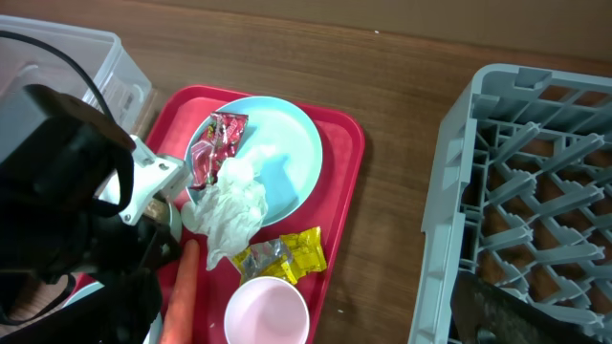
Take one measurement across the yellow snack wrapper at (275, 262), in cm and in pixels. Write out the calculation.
Actual size ≈ 9.4 cm
Endpoints: (240, 271), (322, 251)
Apparent size = √((322 - 240)² + (271 - 251)²) = 84 px
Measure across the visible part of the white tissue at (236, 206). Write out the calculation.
Actual size ≈ 7.9 cm
Endpoints: (203, 190), (263, 219)
Apparent size = √((263 - 203)² + (219 - 190)²) = 67 px
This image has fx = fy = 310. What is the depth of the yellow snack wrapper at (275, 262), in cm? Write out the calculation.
Distance = focal length · actual size / apparent size = 310 · 9.4 / 84 = 34.7 cm
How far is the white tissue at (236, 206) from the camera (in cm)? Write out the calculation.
Distance = focal length · actual size / apparent size = 310 · 7.9 / 67 = 36.6 cm
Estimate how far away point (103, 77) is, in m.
0.390
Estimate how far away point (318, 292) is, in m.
0.342
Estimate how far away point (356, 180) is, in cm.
37.7
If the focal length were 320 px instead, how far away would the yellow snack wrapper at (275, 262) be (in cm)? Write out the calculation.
Distance = focal length · actual size / apparent size = 320 · 9.4 / 84 = 35.8 cm
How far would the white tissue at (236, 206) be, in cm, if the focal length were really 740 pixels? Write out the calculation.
Distance = focal length · actual size / apparent size = 740 · 7.9 / 67 = 87.3 cm
